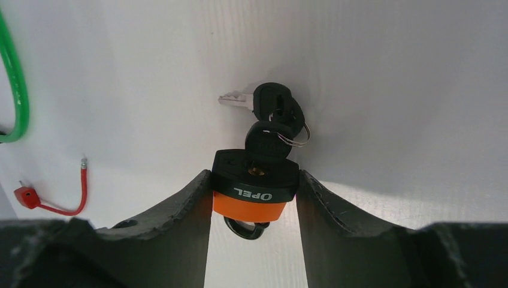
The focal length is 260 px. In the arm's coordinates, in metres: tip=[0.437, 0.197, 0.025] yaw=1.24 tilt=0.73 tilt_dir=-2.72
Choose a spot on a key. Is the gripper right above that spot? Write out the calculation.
Key: pixel (267, 150)
Spot straight below the gripper: (254, 175)
Error right in the image: about 0.014 m
Error up in the image: about 0.023 m
Image right, in the arm's axes = (cos(yaw), sin(yaw)) = (cos(1.24), sin(1.24)) = (0.325, 0.946)
Image up, in the arm's axes = (-sin(yaw), cos(yaw)) = (-0.946, 0.325)
Move = error right * image right + error up * image up = 0.014 * (0.325, 0.946) + 0.023 * (-0.946, 0.325) = (-0.017, 0.021) m
Target = tip + move = (0.437, 0.197) + (-0.017, 0.021) = (0.420, 0.218) m
Length of the move = sqrt((-0.017)^2 + 0.021^2) = 0.027 m
Lined up (within 0.02 m)? 0.027 >= 0.02, so no
